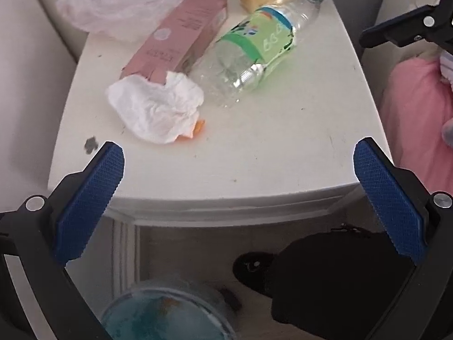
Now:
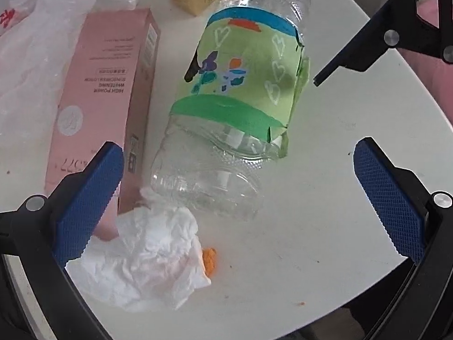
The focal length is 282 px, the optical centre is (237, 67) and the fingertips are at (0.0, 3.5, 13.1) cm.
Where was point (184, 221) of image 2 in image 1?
[198, 92]
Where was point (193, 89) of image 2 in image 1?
[235, 33]
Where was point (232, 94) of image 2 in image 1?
[247, 37]
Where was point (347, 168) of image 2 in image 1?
[298, 116]
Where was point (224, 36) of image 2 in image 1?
[255, 16]
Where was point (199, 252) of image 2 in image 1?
[196, 118]
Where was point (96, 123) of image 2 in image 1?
[176, 38]
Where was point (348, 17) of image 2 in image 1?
[338, 43]
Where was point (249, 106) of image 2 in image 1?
[253, 44]
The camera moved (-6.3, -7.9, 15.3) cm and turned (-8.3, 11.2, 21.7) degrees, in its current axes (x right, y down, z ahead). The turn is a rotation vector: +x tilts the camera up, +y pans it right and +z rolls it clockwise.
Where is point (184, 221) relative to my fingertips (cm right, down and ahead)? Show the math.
Same point in image 1: (198, 92)
Lens distortion: too large to triangulate
Estimated depth ≈ 14.9 cm
Right of the camera ≈ -3.2 cm
Down from the camera ≈ 9.3 cm
From the fingertips = (right, down, depth) - fingertips = (-3.2, 9.3, 14.9) - (0.0, 3.5, 13.1) = (-3.2, 5.8, 1.8) cm
Between the fingers? no
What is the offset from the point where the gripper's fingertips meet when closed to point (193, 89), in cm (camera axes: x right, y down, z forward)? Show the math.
Same point in image 1: (235, 33)
Lens distortion: small
With the camera's turn undone = (235, 33) rotated by (8.3, -11.2, -21.7) degrees = (158, 4)
Parallax in y = 4 - 89 = -85 px
Pixels from centre = 4 - 67 = -63 px
Depth = (focal length · move down - pixels from centre · move ahead) / parallax = (282 · (-7.9) - (-63) · 15.3) / (-85) = (-2227.8 - (-963.9)) / (-85) = -1263.9 / (-85) = 14.9 cm
Right of the camera = (x - centre x) · depth / focal length = (193 - 237) · 14.9 / 282 = -2.3 cm
Down from the camera = (y - centre y) · depth / focal length = (89 - 67) · 14.9 / 282 = 1.2 cm
From the fingertips = (right, down, depth) - fingertips = (-2.3, 1.2, 14.9) - (0.0, 3.5, 13.1) = (-2.3, -2.3, 1.8) cm
Between the fingers? no
